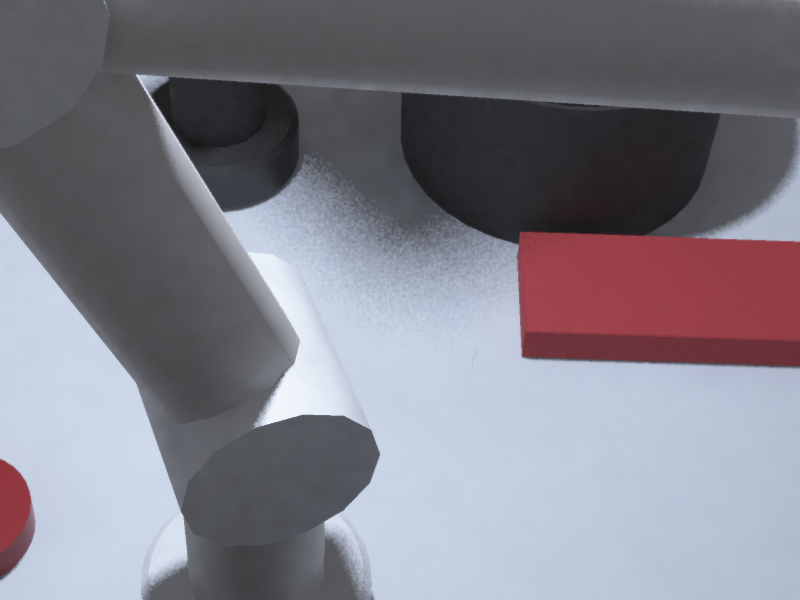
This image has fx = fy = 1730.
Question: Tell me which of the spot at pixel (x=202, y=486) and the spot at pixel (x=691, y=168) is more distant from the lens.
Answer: spot at pixel (x=691, y=168)

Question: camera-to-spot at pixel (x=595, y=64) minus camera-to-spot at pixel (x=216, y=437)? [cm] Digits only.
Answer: -10.4

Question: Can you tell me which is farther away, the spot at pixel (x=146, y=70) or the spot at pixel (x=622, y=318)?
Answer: spot at pixel (x=622, y=318)

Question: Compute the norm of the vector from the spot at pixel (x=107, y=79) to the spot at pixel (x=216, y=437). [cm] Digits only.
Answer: 17.7

